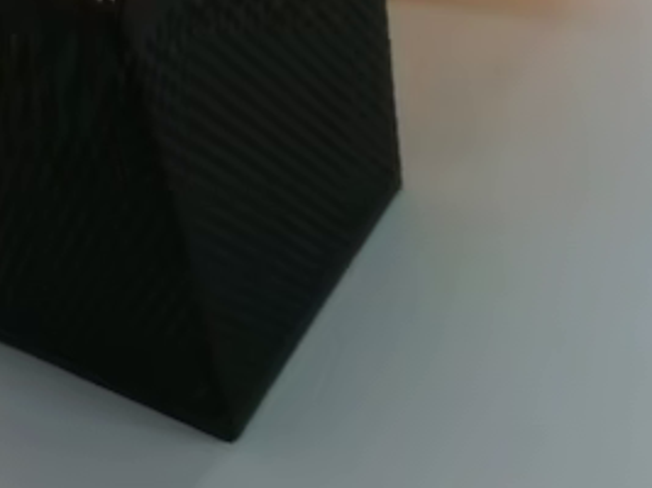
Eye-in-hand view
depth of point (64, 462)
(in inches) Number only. 10.8
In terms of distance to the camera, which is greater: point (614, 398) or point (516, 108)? point (516, 108)
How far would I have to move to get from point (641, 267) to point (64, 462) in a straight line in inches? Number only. 4.5
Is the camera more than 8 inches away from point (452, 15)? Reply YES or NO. YES
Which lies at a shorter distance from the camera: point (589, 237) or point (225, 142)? point (225, 142)
